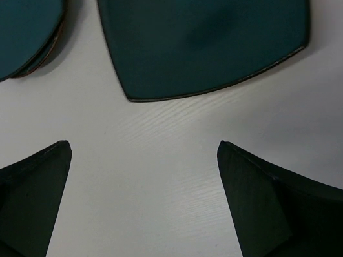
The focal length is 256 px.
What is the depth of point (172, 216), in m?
0.289
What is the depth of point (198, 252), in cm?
27.8
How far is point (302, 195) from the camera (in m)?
0.069
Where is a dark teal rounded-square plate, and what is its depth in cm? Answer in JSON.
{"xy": [203, 22], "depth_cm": 22.5}
